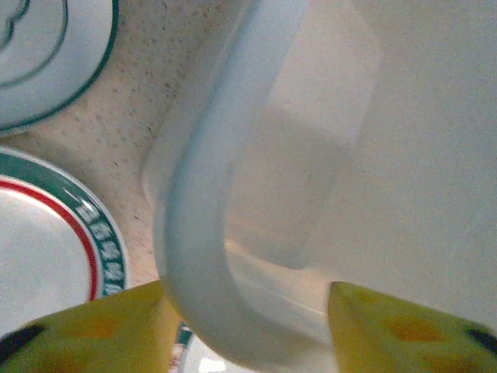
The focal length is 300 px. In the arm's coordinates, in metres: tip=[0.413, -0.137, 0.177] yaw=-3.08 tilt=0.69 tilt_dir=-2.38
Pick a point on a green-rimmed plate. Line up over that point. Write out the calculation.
Green-rimmed plate: at (64, 258)
Spot straight below the gripper: (252, 297)
Gap right in the picture ≈ -0.051 m
Gap up in the picture ≈ -0.020 m, after correcting for the viewing angle (in raw pixels, the point is above the landing spot)
Picture right, in the arm's axes = (cos(yaw), sin(yaw)) = (cos(-3.08), sin(-3.08)) = (-0.998, -0.062)
Picture up, in the arm's axes = (-sin(yaw), cos(yaw)) = (0.062, -0.998)
Move = gap right × picture right + gap up × picture up = -0.051 × (-0.998, -0.062) + (-0.020) × (0.062, -0.998) = (0.050, 0.023) m
Target = tip + move = (0.413, -0.137) + (0.050, 0.023) = (0.463, -0.114) m
Distance to move = √(0.050² + 0.023²) = 0.055 m
Lined up before the move (within 0.02 m)? 0.055 ≥ 0.02, so no
